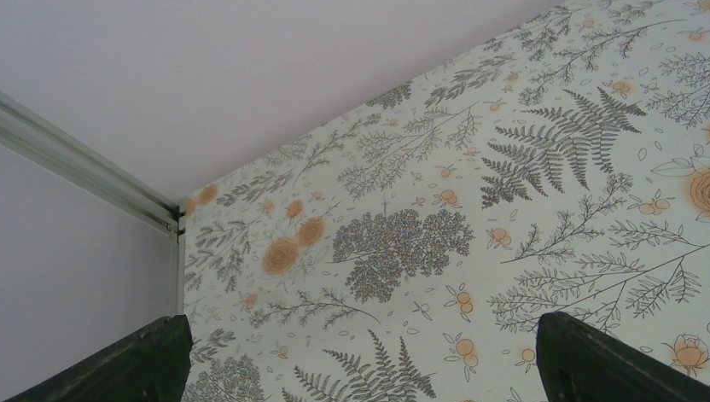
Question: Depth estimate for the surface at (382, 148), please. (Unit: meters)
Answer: 0.397 m

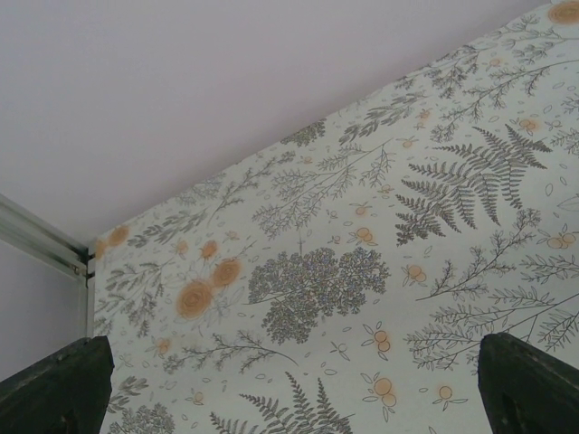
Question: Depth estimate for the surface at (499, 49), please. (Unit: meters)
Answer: 0.421 m

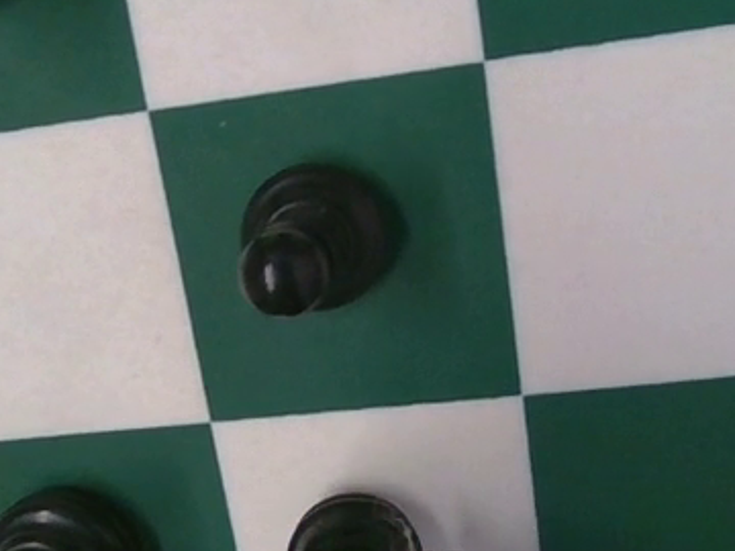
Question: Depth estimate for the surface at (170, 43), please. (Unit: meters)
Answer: 0.095 m

